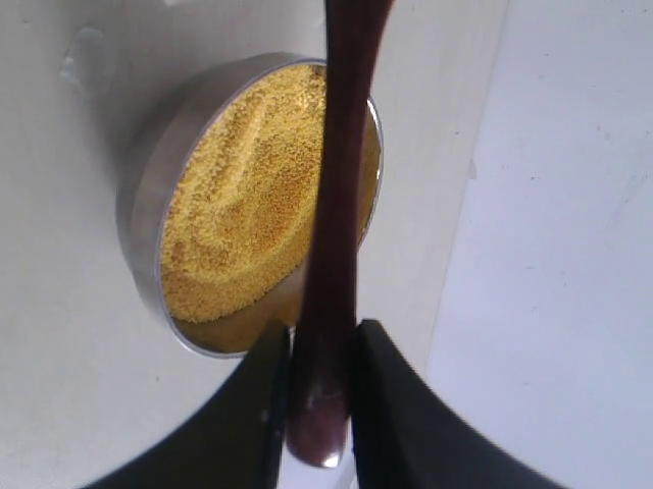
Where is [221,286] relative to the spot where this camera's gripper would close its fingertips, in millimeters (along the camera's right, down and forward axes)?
(-48, -2, 116)

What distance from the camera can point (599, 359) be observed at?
0.515 meters

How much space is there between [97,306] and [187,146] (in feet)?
0.372

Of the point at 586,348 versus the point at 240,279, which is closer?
the point at 240,279

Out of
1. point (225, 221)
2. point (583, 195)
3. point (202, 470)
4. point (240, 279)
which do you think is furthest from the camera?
point (583, 195)

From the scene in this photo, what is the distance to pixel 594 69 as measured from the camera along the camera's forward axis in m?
0.430

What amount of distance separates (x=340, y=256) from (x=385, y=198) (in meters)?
0.319

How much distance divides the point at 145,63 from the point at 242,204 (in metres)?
0.072

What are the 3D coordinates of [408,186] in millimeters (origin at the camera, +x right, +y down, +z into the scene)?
(75, -32, 447)

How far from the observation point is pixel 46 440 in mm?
248

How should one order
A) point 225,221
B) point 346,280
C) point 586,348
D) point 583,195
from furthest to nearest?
point 586,348 > point 583,195 > point 225,221 > point 346,280

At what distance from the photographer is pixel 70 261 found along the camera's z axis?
0.222 metres

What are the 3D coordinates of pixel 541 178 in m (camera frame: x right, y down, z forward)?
(0.211, -0.043, 0.493)

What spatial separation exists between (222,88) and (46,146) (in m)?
0.073

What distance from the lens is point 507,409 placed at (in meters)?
0.616

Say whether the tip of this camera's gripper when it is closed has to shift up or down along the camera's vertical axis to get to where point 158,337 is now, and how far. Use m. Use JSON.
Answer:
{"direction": "down", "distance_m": 0.032}

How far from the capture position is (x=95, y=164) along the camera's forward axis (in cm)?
21.4

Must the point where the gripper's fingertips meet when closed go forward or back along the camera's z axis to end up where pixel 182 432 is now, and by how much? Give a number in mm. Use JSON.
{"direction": "back", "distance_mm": 48}

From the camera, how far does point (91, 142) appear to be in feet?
0.684

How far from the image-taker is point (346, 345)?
107 mm

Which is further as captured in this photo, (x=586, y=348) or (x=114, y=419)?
(x=586, y=348)

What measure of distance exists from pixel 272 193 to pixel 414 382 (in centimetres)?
17.1

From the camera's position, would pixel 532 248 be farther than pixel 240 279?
Yes

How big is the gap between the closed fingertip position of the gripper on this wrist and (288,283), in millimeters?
164

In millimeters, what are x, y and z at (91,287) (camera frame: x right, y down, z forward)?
(-108, 30, 235)

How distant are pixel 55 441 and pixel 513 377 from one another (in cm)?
49.8

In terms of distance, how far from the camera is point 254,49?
0.255 meters
